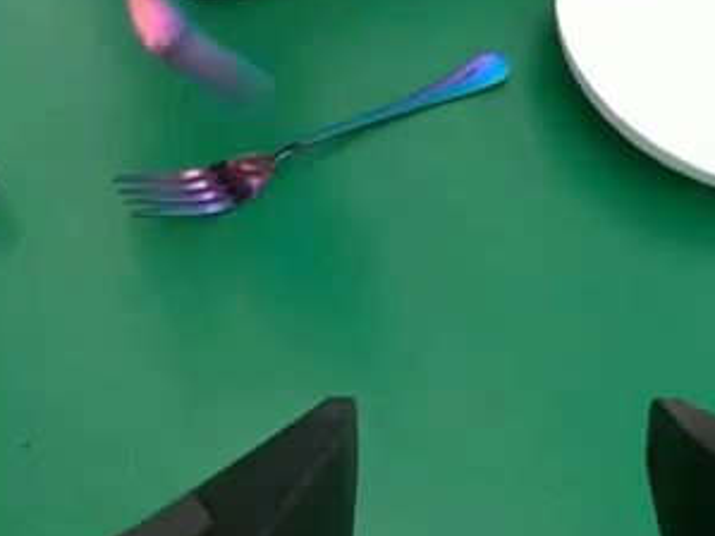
Behind the spot at pixel 92,482, at a greater camera distance, sits the spot at pixel 300,295, by 1.7 inches.
In camera coordinates, the spot at pixel 309,135 has a depth of 14.0 inches.
The distance from the camera to the spot at pixel 374,376 is 12.0 inches.
The 3D distance between the spot at pixel 673,293 and the spot at pixel 92,482 comes to 9.8 inches.
The spot at pixel 381,247 has a depth from the camera of 13.2 inches.
The spot at pixel 381,247 and the spot at pixel 374,376 sit about 2.3 inches from each other.
The range from the camera to the spot at pixel 577,70 is 14.3 inches.
Along the camera's viewing axis, the spot at pixel 673,293 is 13.2 inches out.
